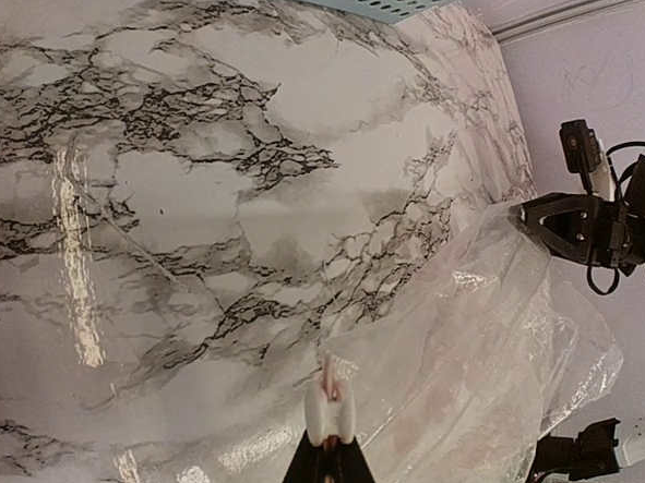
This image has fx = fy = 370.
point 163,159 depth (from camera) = 139 mm.
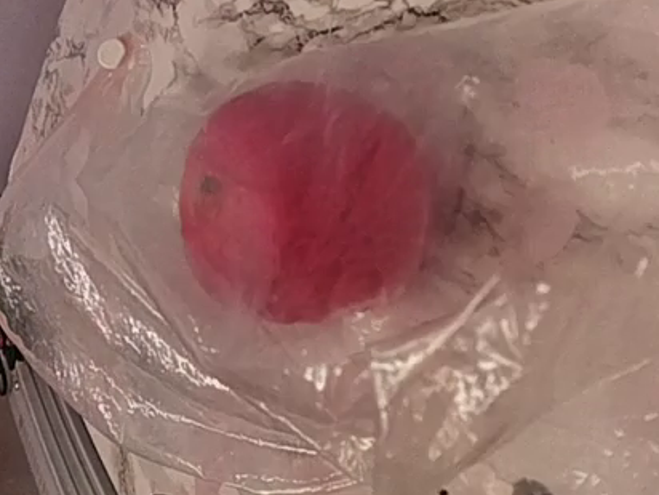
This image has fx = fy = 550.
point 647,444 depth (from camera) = 122 mm.
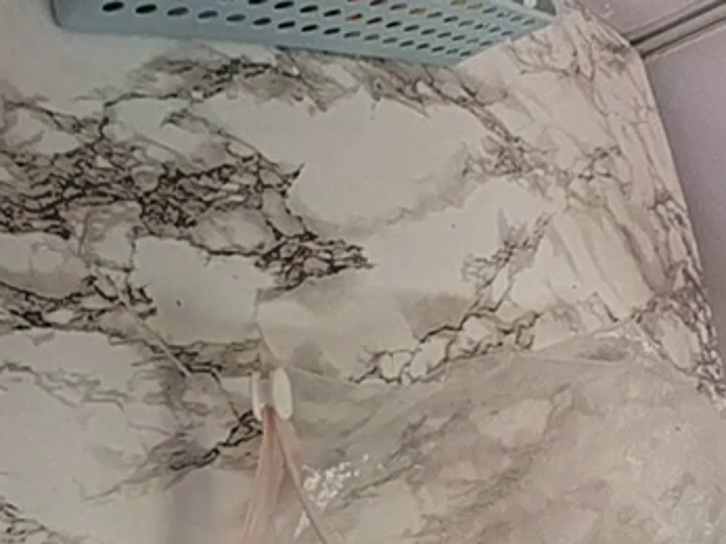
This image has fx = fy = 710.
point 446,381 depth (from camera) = 357 mm.
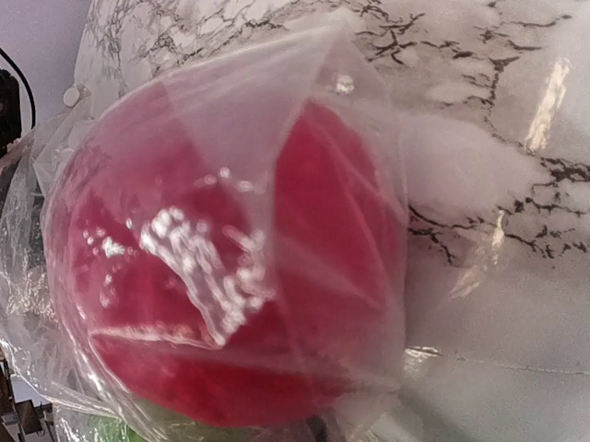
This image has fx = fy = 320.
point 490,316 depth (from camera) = 66 mm.
